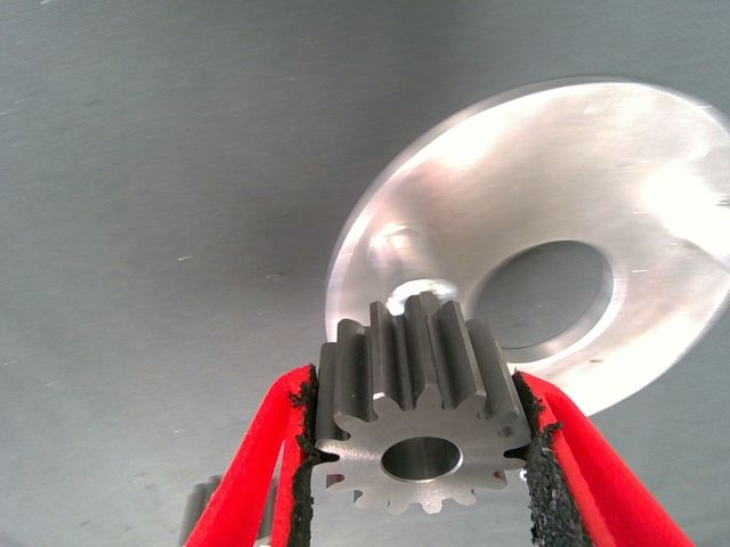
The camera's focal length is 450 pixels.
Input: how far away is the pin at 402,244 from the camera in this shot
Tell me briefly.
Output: Somewhere near 124 mm.
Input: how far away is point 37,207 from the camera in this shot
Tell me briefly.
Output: Somewhere near 110 mm.
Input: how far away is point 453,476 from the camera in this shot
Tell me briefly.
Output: Somewhere near 87 mm.
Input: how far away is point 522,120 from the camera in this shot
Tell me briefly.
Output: Somewhere near 109 mm.
